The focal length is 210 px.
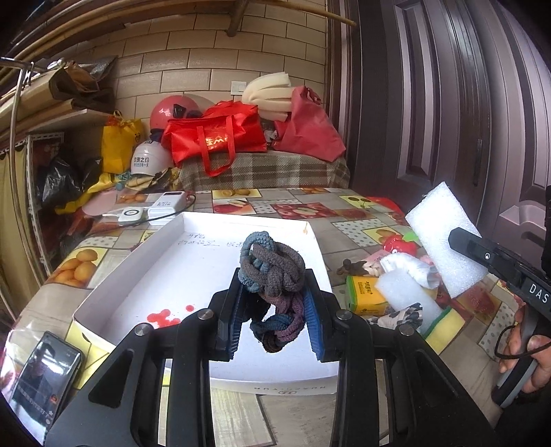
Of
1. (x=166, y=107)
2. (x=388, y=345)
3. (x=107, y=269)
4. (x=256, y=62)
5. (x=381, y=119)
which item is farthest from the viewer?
(x=256, y=62)

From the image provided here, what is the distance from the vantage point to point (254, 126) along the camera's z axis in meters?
0.80

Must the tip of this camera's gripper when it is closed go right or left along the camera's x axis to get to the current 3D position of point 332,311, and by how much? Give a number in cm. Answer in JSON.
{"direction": "right", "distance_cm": 2.6}

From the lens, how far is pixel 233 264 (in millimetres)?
315

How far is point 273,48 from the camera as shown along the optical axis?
3.026 feet

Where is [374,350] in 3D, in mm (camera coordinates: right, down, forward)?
(37, 46, 61)

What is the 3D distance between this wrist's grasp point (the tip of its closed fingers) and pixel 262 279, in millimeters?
40

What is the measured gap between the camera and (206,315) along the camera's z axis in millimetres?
77

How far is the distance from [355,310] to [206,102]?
1.02 metres

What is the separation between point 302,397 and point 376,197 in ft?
3.34

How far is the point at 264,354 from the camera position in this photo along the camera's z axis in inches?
6.84

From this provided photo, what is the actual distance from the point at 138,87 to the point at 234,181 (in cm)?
81.1

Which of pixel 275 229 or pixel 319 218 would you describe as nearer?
pixel 275 229

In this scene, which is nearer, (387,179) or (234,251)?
(234,251)

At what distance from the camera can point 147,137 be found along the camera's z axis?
0.88 meters

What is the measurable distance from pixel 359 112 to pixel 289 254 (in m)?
1.00

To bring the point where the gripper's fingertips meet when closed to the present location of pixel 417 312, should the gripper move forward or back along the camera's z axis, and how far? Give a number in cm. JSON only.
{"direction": "forward", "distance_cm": 2.0}

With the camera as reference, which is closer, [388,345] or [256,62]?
[388,345]

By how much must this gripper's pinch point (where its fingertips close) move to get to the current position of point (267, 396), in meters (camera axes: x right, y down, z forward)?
(-0.004, 0.108, 0.003)

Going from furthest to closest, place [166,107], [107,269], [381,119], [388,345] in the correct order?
[381,119], [166,107], [107,269], [388,345]

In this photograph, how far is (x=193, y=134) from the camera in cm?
72.0

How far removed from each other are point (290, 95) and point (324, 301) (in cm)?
93.6

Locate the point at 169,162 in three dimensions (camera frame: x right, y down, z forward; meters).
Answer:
(-0.462, -0.282, 0.848)

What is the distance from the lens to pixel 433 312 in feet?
0.54

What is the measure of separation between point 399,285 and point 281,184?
726mm

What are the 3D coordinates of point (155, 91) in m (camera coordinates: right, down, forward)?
(-0.631, -0.721, 0.845)

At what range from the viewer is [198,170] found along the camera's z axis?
2.563ft
